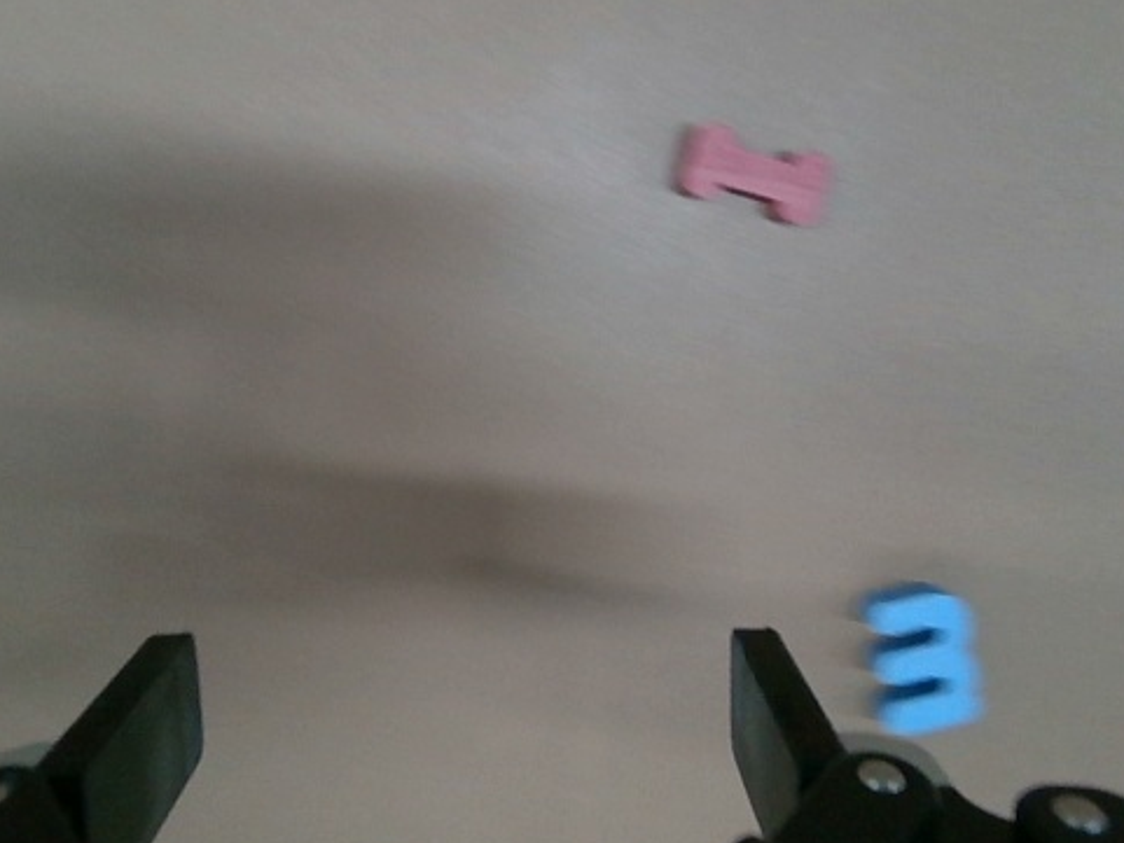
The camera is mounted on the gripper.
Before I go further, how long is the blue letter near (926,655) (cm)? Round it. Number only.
4
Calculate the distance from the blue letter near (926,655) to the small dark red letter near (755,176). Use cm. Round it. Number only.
13
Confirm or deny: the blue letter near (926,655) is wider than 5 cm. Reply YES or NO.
NO.
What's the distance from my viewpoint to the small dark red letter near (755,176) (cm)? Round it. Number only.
21
